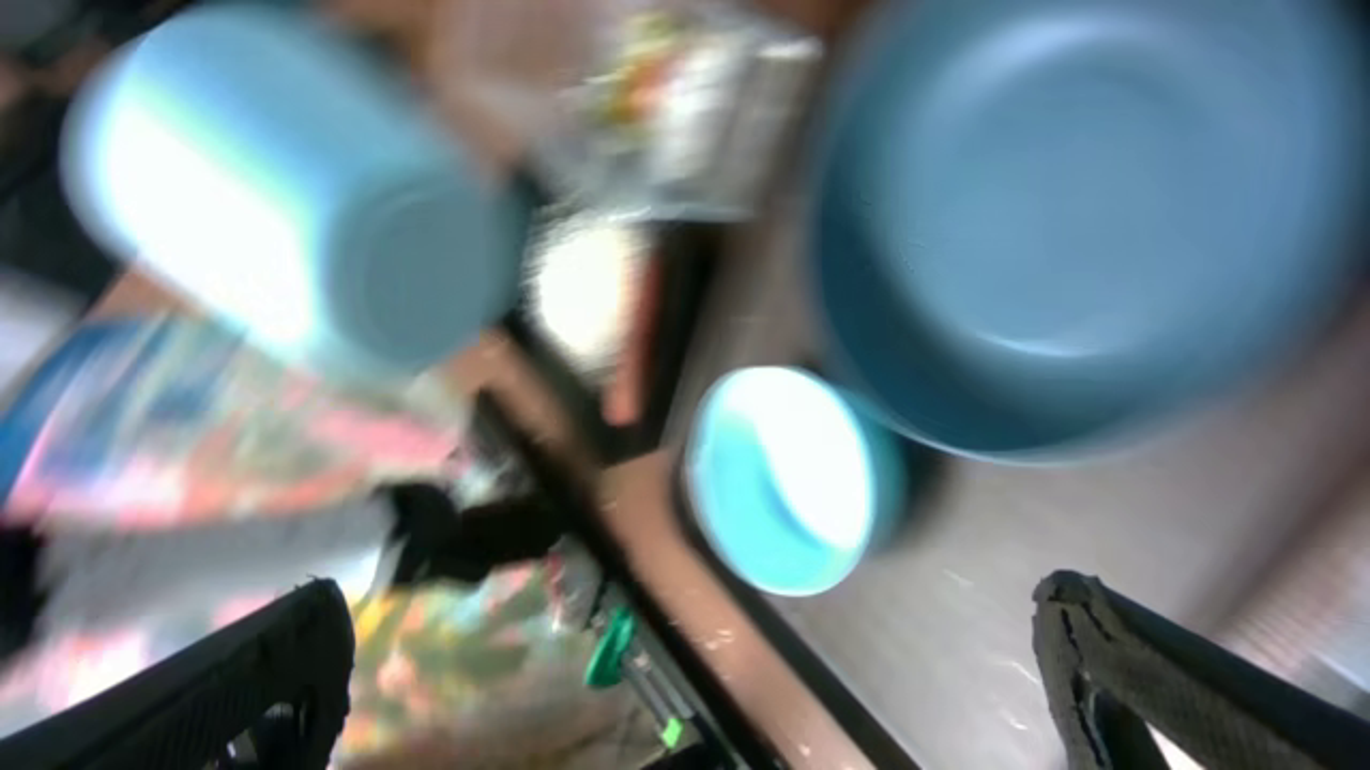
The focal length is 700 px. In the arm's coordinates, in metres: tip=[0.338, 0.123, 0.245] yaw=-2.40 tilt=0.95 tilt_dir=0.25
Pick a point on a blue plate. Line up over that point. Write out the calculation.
Blue plate: pixel (1092, 170)
Going straight down, the gripper lands at: (1217, 467)
Gap right in the picture ~ -0.043 m
Gap up in the picture ~ 0.116 m
Picture right, in the arm's axes = (cos(yaw), sin(yaw)) = (cos(-2.40), sin(-2.40)) = (-0.737, -0.675)
Picture up, in the arm's axes = (-sin(yaw), cos(yaw)) = (0.675, -0.737)
Move = gap right * picture right + gap up * picture up = -0.043 * (-0.737, -0.675) + 0.116 * (0.675, -0.737) = (0.110, -0.056) m
Goal = tip + move = (0.338, 0.123) + (0.110, -0.056) = (0.448, 0.067) m
Distance to move = sqrt(0.110**2 + (-0.056)**2) = 0.123 m
Lined up before the move (within 0.02 m)? 0.123 >= 0.02, so no
